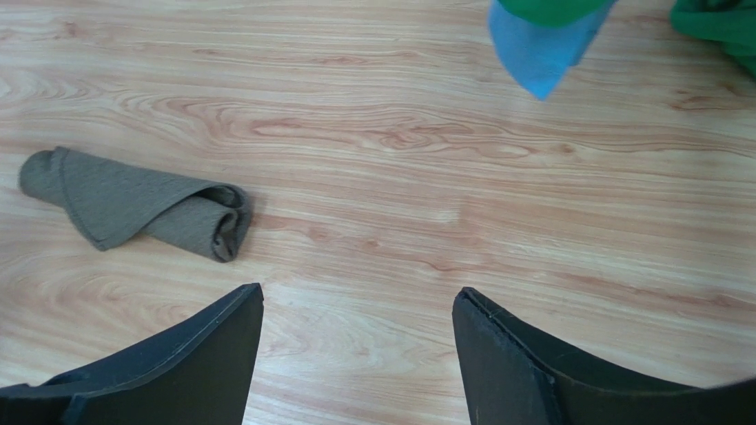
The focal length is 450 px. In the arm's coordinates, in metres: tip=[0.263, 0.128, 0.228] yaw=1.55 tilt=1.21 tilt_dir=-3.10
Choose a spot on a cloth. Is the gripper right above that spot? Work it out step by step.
Cloth: pixel (122, 200)
Going straight down, the gripper lands at: (402, 354)
Gap right in the picture ≈ -0.255 m
Gap up in the picture ≈ 0.142 m
Picture right, in the arm's axes = (cos(yaw), sin(yaw)) = (cos(1.55), sin(1.55)) = (0.021, 1.000)
Picture up, in the arm's axes = (-sin(yaw), cos(yaw)) = (-1.000, 0.021)
Move = gap right · picture right + gap up · picture up = -0.255 · (0.021, 1.000) + 0.142 · (-1.000, 0.021) = (-0.147, -0.252) m
New position = tip + move = (0.263, 0.128) + (-0.147, -0.252) = (0.116, -0.124) m
Length of the move = √((-0.147)² + (-0.252)²) = 0.292 m
Lined up (within 0.02 m)? 0.292 ≥ 0.02, so no
